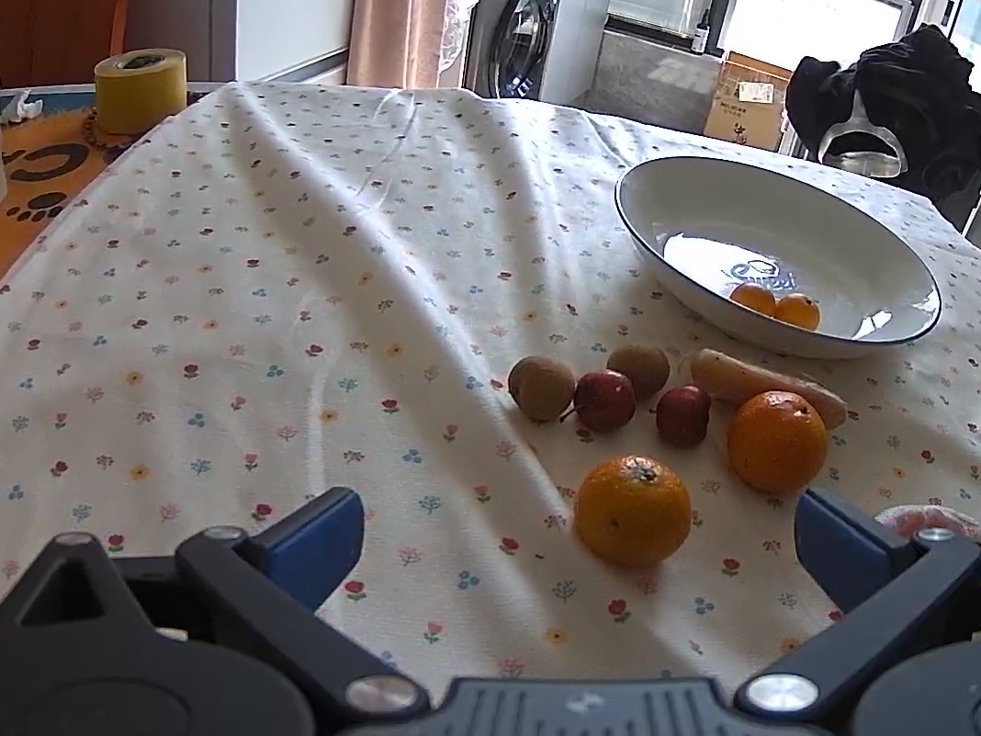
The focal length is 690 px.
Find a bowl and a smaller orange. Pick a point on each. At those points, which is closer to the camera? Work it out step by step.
Bowl: at (774, 198), depth: about 46.7 cm
Smaller orange: at (634, 510), depth: about 22.0 cm
Depths: 22.0 < 46.7
Answer: smaller orange
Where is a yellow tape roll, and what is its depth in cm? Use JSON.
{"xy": [140, 87], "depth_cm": 42.3}
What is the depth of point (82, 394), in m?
0.23
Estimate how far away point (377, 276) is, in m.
0.32
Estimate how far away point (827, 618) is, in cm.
22.8
